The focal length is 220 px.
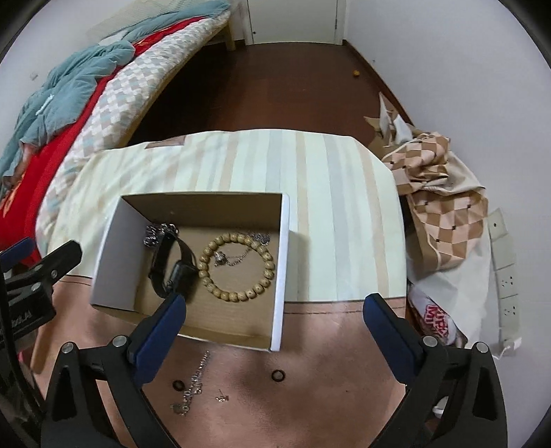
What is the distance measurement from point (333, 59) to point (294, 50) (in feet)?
1.211

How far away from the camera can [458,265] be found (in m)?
0.437

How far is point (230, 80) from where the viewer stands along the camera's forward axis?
121.4 cm

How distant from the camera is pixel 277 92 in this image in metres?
1.101

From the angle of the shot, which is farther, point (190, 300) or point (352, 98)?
point (352, 98)

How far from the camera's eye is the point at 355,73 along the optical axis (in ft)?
3.852

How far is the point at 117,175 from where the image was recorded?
28.9 centimetres

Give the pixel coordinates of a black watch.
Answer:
(170, 265)

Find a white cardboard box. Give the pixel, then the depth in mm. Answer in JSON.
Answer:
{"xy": [281, 269], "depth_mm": 146}

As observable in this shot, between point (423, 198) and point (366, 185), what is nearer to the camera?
point (366, 185)

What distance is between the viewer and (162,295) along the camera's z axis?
191 mm

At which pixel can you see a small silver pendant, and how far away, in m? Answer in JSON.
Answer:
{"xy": [222, 259], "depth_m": 0.222}

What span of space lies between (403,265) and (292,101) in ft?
3.640

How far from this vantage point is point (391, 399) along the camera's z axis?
0.149 meters

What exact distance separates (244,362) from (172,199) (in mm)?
175

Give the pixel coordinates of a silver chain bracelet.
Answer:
[194,384]

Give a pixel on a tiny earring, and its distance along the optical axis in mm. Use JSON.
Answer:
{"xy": [221, 399], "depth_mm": 162}

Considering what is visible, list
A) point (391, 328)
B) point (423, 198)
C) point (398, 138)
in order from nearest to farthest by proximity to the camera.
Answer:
point (391, 328), point (423, 198), point (398, 138)

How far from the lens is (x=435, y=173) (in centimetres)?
46.0

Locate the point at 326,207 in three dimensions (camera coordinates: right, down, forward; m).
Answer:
(0.059, -0.019, 0.243)

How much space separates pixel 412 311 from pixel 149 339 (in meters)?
0.742

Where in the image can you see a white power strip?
[506, 272]

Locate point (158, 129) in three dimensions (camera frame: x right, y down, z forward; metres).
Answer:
(-0.671, -0.550, 1.028)
